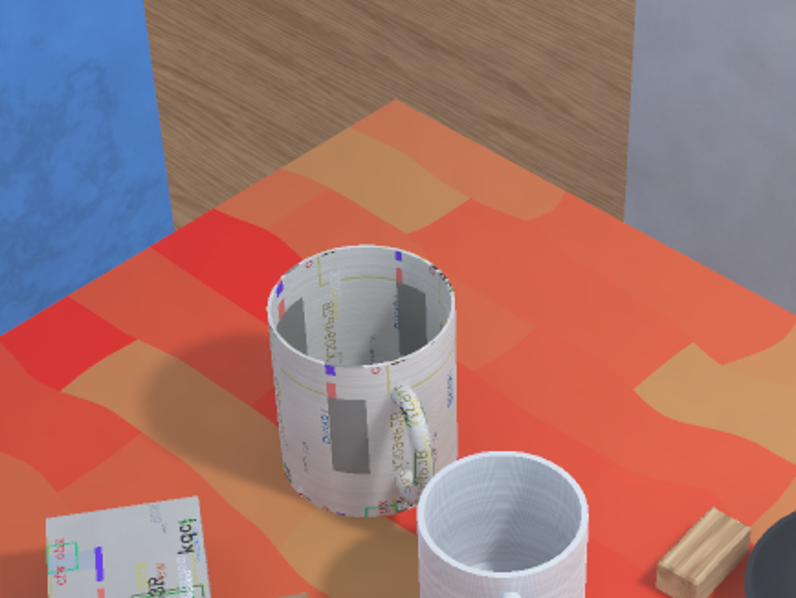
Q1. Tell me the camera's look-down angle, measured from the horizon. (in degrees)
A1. 41

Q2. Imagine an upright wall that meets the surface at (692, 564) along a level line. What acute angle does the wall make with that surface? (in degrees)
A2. 90

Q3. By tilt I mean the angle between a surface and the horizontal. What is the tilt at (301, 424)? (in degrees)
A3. 90

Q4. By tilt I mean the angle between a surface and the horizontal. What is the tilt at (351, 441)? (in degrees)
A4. 90

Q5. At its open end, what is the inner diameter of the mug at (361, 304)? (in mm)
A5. 88

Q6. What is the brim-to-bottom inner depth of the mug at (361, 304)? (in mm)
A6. 99

